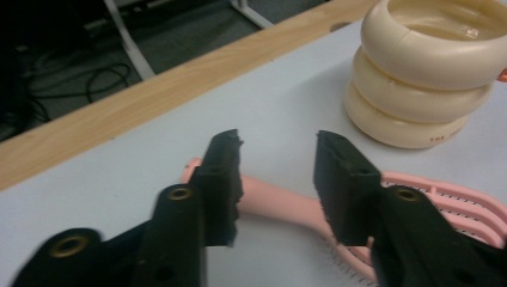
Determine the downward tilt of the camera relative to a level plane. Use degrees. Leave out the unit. 52
